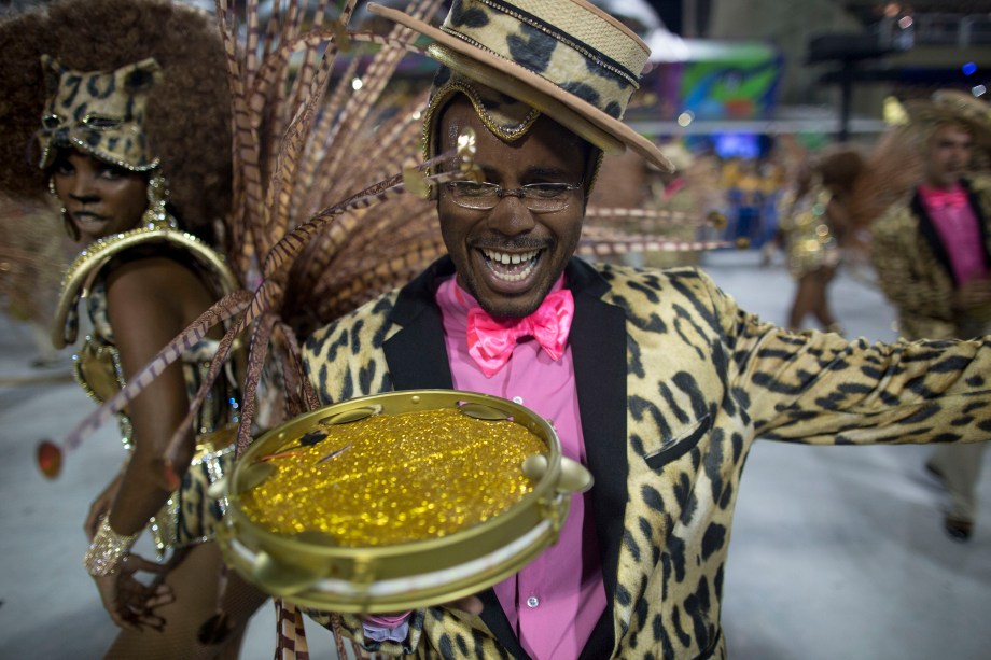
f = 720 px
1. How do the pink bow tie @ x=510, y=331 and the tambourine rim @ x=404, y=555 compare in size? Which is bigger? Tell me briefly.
The tambourine rim, I'd say.
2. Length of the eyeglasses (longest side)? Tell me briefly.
It measures roughly 13.2 centimetres.
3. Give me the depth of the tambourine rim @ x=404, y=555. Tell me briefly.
Looks like 46.0 centimetres.
